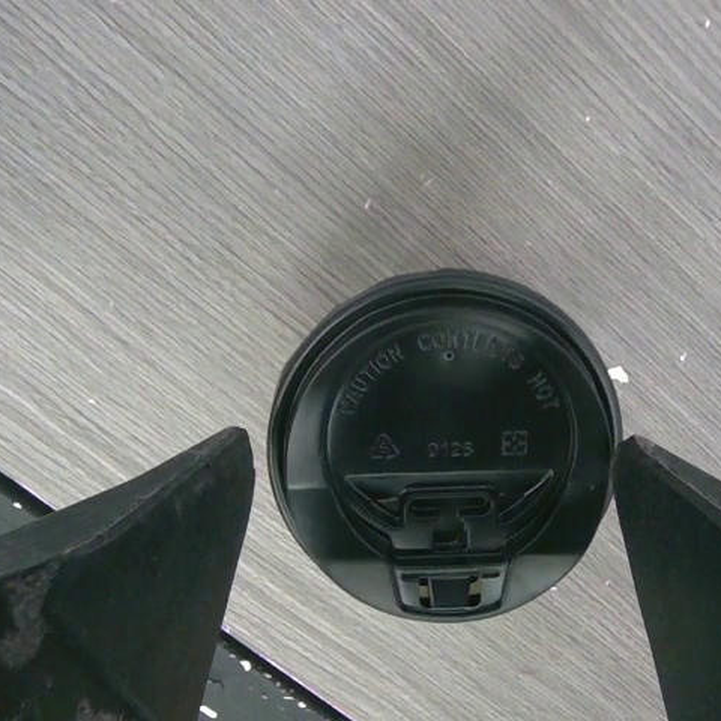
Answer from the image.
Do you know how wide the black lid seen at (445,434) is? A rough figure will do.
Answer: Maybe 8 cm.
